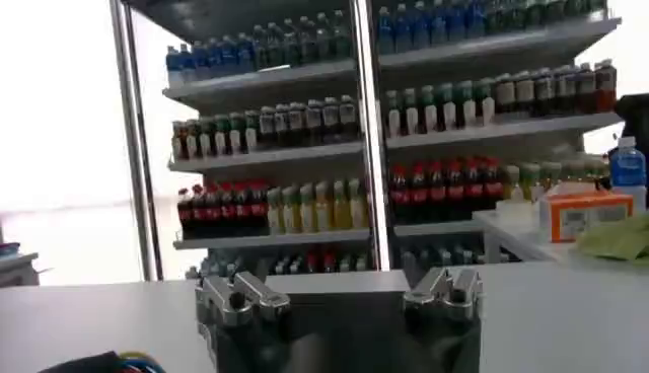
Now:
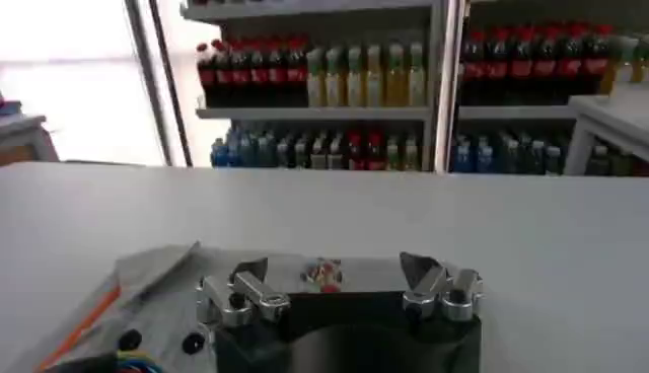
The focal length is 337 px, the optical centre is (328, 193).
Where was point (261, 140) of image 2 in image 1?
[229, 266]
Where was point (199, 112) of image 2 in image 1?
[175, 243]
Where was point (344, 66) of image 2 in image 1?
[297, 200]
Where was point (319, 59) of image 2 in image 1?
[277, 195]
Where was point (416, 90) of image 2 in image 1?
[357, 215]
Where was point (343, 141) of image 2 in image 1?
[302, 263]
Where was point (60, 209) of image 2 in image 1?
[28, 316]
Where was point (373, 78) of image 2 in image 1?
[321, 208]
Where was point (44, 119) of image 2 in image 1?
[36, 256]
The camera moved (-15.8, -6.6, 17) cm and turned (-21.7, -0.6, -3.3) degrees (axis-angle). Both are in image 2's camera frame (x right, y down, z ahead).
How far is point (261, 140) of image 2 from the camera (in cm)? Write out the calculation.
In image 1: (229, 266)
Lens distortion: small
Without the rotation = (229, 266) rotated by (21.7, 0.6, 3.3) degrees = (233, 131)
Disparity in x = 233 - 261 = -28 px
Pixels from centre = 233 - 328 = -95 px
Depth = (focal length * move right - pixels from centre * move ahead) / disparity = (337 * (-15.8) - (-95) * 17) / (-28) = (-5324.6 - (-1615)) / (-28) = -3709.6 / (-28) = 132.5 cm
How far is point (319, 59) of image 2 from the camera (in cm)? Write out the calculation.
In image 1: (277, 195)
Lens distortion: small
Without the rotation = (277, 195) rotated by (21.7, 0.6, 3.3) degrees = (281, 58)
Disparity in x = 281 - 319 = -38 px
Pixels from centre = 281 - 328 = -47 px
Depth = (focal length * move right - pixels from centre * move ahead) / disparity = (337 * (-15.8) - (-47) * 17) / (-38) = (-5324.6 - (-799)) / (-38) = -4525.6 / (-38) = 119.1 cm
